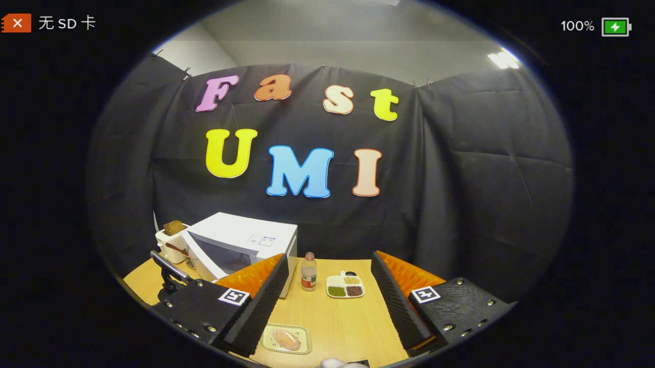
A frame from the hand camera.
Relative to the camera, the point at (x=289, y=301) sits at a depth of forty-three centimetres.
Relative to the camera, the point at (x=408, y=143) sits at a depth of eighty-nine centimetres.
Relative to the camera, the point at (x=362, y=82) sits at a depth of eighty-four centimetres.
